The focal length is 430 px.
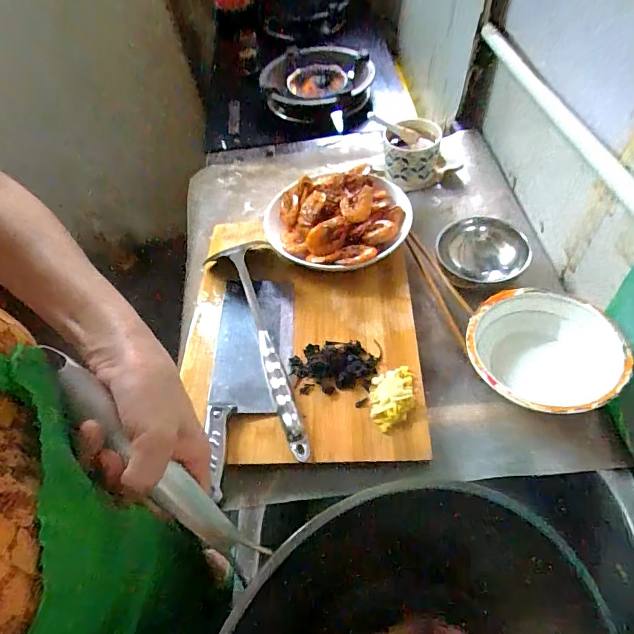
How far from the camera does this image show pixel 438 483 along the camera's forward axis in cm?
34.1

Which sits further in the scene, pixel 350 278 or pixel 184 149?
pixel 184 149

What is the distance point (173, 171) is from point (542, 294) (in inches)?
25.73

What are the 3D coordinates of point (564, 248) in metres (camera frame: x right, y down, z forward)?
(0.334, -0.091, 0.582)

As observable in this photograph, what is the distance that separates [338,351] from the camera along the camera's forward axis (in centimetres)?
50.0

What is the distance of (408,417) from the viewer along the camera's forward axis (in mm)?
446

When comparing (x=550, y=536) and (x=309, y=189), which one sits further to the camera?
(x=309, y=189)

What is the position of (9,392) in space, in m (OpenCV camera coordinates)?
(-0.155, 0.039, 0.219)

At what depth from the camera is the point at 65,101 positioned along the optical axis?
732 millimetres

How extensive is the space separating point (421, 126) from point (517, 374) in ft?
1.450

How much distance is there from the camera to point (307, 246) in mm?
574

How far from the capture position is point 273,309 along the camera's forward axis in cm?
54.8

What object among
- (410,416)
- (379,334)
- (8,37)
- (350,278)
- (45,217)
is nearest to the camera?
(45,217)

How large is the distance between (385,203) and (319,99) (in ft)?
1.391

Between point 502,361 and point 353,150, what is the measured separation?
47.0 centimetres

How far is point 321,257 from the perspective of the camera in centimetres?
55.8

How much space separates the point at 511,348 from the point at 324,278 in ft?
0.823

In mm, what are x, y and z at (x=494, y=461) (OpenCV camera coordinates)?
(184, 150, 440)

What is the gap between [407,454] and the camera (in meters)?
0.428

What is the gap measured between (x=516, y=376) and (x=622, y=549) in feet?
0.618

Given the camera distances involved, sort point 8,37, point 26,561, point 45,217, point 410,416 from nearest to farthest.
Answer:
point 26,561, point 45,217, point 410,416, point 8,37

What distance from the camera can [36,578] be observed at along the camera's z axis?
0.588ft

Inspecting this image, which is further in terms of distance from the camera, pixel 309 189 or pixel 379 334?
pixel 309 189
